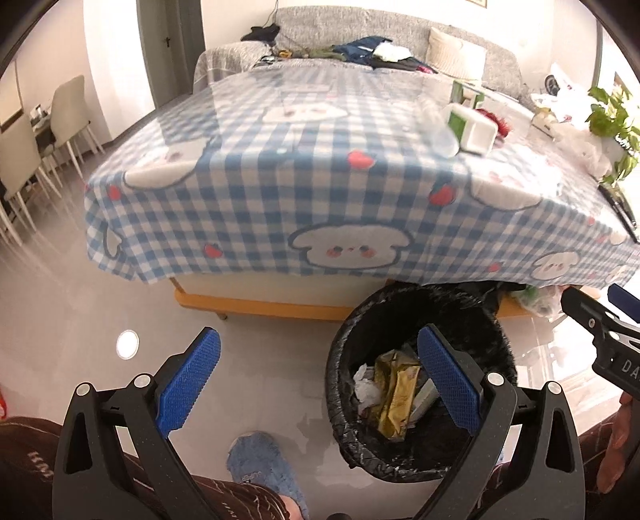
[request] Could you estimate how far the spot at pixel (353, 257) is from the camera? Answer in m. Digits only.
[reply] 0.265
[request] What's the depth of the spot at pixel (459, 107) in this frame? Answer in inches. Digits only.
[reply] 7.8
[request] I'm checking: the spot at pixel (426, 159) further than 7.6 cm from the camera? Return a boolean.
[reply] True
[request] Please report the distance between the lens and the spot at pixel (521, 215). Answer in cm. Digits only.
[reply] 19.0
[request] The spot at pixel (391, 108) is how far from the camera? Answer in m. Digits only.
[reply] 0.276
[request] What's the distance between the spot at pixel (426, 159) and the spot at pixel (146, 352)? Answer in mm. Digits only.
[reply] 739
